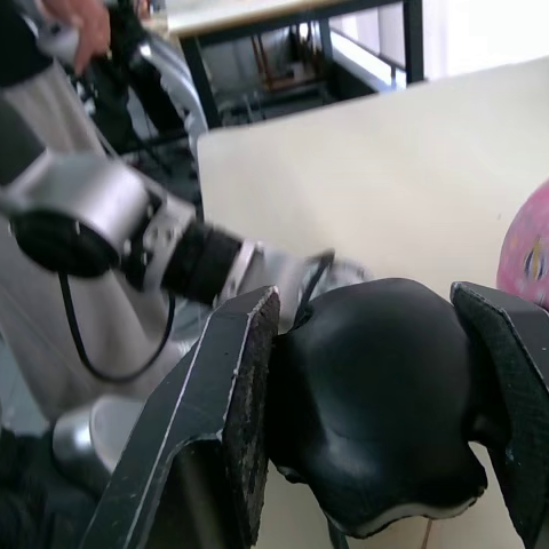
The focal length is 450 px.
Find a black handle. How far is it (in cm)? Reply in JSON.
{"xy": [374, 411], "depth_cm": 7.0}
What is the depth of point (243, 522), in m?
0.06
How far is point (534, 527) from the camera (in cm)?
6.4
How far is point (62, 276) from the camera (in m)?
0.32
